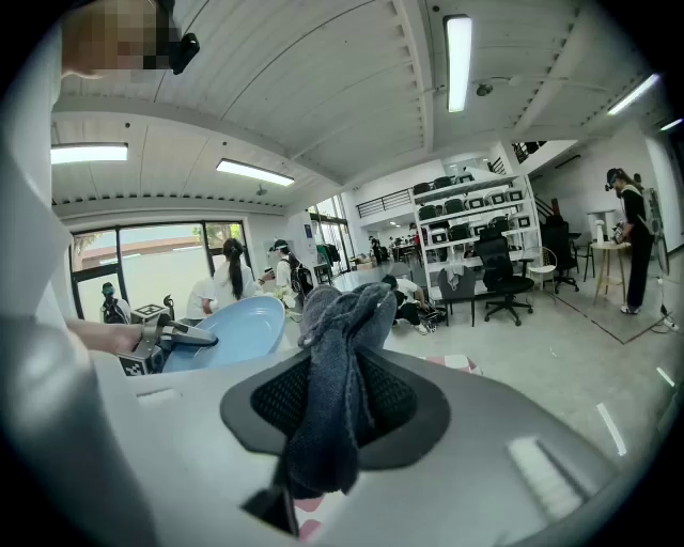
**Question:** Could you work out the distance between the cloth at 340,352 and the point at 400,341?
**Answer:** Looks like 200.1 cm.

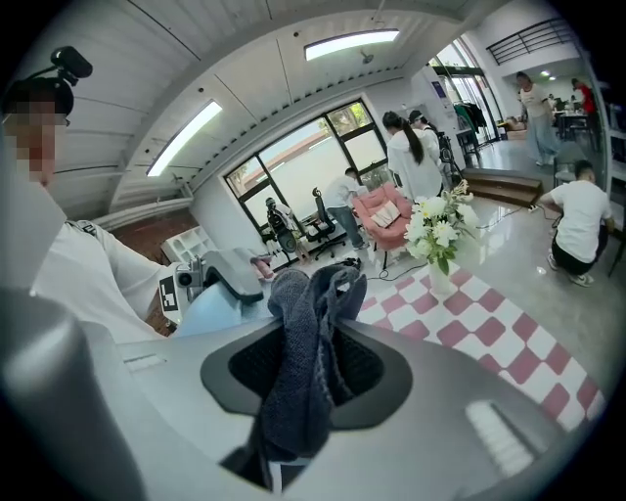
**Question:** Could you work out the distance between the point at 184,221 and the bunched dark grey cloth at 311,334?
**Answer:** Looks like 376.8 cm.

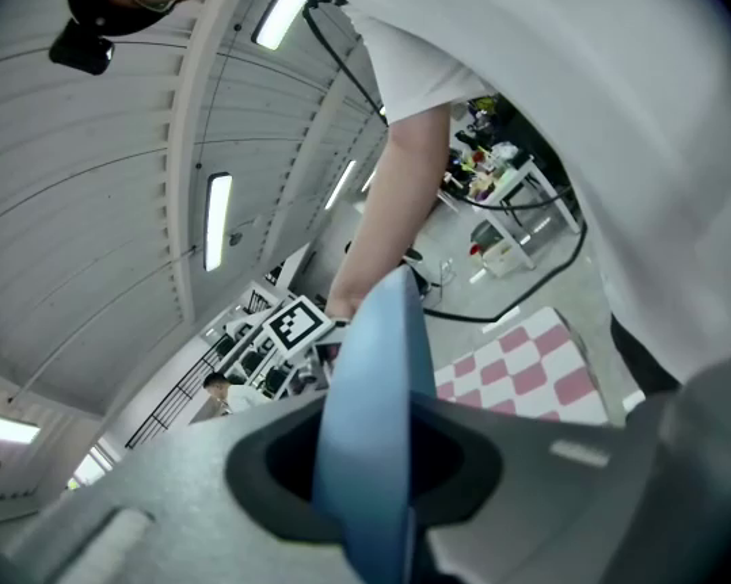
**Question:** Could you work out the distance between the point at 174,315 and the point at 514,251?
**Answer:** Looks like 417.8 cm.

